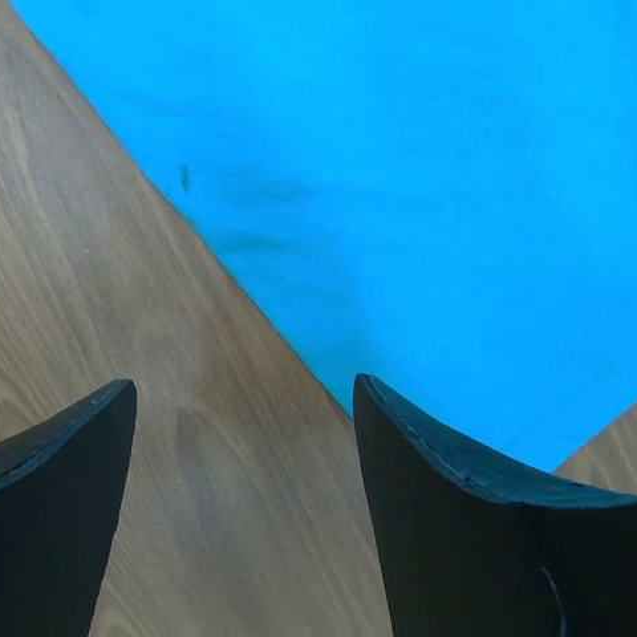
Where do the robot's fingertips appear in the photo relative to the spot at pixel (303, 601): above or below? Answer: above
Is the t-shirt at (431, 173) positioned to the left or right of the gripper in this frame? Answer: right
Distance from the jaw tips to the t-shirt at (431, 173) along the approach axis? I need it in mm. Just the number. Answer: 91
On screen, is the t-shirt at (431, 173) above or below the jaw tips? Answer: above
